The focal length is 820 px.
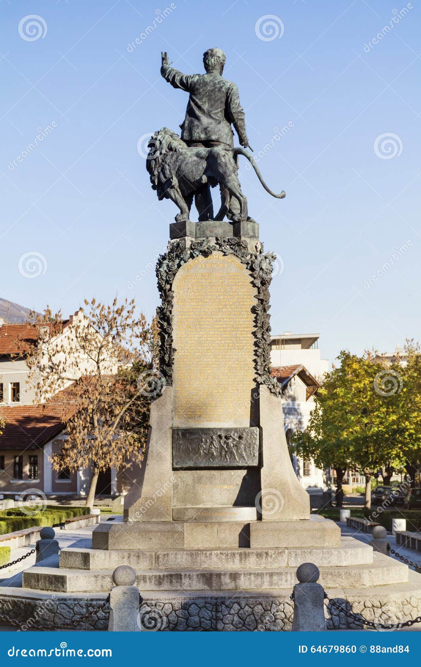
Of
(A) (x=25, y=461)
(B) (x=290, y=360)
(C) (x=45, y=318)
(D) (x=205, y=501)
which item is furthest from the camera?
(B) (x=290, y=360)

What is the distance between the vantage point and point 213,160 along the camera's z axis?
1550 cm

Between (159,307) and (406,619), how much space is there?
6756 millimetres

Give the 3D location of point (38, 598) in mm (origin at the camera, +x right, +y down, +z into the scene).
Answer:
(-2541, 3907, 12039)

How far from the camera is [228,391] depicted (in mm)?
14695

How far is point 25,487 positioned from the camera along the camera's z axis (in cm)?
5088

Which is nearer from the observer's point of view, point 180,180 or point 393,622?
point 393,622

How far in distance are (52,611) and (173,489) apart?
328 centimetres

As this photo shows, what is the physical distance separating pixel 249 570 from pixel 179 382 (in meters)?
3.75

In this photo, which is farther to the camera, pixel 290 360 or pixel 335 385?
pixel 290 360

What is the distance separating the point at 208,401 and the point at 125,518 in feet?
8.23

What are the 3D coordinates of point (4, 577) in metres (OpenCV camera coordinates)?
(-4.83, 5.70, 19.06)

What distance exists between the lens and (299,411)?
58031 mm

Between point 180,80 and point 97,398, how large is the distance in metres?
24.9

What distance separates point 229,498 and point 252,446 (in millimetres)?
1003

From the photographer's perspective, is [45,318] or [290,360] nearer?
[45,318]

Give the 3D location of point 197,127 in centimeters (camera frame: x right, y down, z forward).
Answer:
(-25, -401, 1587)

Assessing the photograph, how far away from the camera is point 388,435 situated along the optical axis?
42.4 meters

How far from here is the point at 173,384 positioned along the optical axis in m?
14.7

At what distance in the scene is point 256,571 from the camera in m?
12.4

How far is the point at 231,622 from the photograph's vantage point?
37.8ft

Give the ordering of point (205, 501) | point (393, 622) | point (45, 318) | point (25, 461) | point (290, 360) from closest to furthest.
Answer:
point (393, 622), point (205, 501), point (45, 318), point (25, 461), point (290, 360)

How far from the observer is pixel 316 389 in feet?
197
